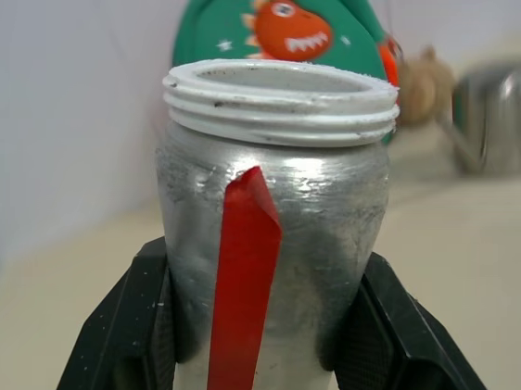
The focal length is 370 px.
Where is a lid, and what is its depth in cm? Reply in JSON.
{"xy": [276, 102], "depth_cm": 5.6}
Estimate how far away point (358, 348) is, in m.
0.071
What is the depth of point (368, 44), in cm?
44.4
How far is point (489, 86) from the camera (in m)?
0.326
